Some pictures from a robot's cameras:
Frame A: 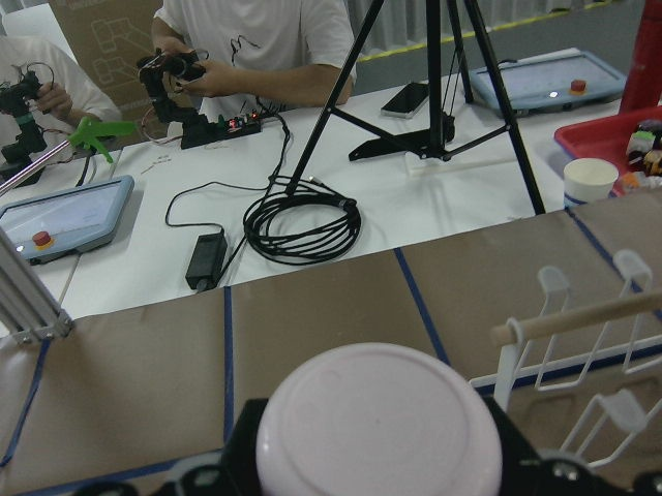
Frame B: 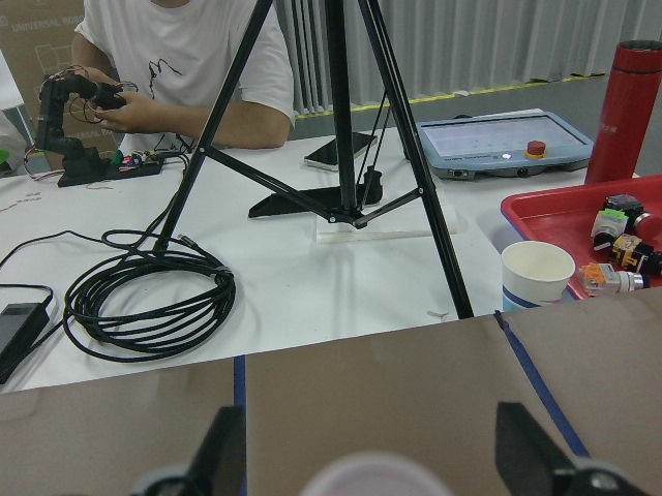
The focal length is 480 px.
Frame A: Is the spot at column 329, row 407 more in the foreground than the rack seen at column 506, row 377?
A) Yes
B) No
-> A)
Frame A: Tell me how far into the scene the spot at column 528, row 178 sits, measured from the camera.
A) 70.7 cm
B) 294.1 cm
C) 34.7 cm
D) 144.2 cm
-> A)
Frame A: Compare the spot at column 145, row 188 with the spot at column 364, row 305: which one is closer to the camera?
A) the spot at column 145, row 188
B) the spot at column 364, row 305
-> B)
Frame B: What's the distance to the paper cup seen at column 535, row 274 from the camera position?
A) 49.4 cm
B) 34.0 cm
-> A)
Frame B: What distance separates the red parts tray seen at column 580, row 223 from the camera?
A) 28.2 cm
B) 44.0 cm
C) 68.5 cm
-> C)
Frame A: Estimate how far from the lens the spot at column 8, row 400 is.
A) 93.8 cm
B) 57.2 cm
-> B)
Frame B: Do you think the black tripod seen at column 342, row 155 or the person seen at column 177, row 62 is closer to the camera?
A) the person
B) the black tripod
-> B)
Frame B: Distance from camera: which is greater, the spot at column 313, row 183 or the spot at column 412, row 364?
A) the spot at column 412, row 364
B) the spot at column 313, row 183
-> B)
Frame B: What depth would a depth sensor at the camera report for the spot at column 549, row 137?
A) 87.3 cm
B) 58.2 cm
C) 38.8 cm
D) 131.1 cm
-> A)
